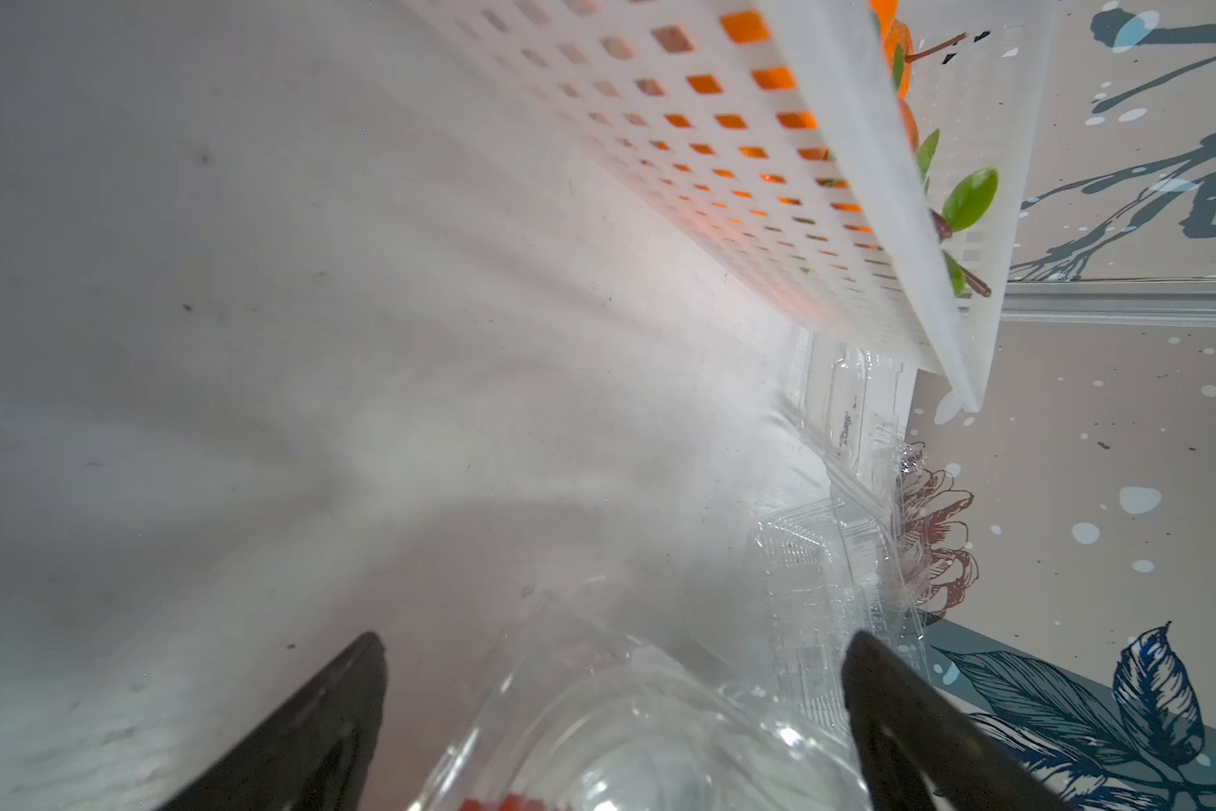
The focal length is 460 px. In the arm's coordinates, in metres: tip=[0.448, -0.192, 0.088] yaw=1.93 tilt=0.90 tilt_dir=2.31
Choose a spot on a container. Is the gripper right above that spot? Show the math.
Container: at (725, 96)
Where the gripper would land: (439, 542)
Error right in the picture ≈ 0.016 m
Error up in the picture ≈ 0.101 m
Picture right, in the arm's axes = (cos(yaw), sin(yaw)) = (cos(1.93), sin(1.93)) = (-0.352, 0.936)
Picture up, in the arm's axes = (-sin(yaw), cos(yaw)) = (-0.936, -0.352)
Move = error right × picture right + error up × picture up = 0.016 × (-0.352, 0.936) + 0.101 × (-0.936, -0.352) = (-0.100, -0.021) m
New position = tip + move = (0.448, -0.192) + (-0.100, -0.021) = (0.348, -0.213) m
Length of the move = √((-0.100)² + (-0.021)²) = 0.102 m
Lined up (within 0.02 m)? 0.102 ≥ 0.02, so no
